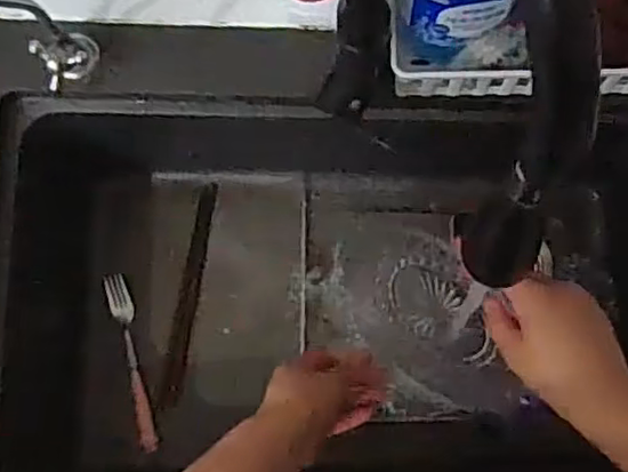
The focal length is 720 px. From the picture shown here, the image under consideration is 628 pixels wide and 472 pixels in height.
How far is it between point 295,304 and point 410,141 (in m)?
0.227

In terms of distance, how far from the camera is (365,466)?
26.59 inches

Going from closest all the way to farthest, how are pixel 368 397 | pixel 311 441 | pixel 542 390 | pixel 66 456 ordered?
pixel 542 390, pixel 311 441, pixel 368 397, pixel 66 456

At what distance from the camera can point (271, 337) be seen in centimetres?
82.7

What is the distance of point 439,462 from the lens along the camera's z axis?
0.671 meters

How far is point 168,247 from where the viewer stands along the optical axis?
0.849 m

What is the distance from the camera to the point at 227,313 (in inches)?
32.92

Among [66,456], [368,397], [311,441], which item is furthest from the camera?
[66,456]

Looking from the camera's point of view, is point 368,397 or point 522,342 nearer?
point 522,342

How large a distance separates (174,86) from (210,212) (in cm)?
16.6

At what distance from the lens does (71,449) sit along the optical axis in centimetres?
78.8

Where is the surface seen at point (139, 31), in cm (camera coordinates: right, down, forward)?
(-15.8, -19.0, 70.8)

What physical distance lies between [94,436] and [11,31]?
412 mm

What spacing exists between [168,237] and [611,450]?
0.563 meters

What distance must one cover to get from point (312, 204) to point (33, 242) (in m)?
0.294

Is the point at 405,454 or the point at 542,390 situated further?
the point at 405,454

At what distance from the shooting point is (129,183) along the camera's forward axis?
0.841m

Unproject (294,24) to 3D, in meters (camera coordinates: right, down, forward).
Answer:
(-0.017, -0.201, 0.701)

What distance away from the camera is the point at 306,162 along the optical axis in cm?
85.4

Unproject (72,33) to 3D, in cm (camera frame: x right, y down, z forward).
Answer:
(-21.0, -17.9, 68.5)

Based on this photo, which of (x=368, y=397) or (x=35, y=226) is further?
(x=35, y=226)

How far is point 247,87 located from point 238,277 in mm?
216

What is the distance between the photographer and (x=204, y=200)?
0.858 meters
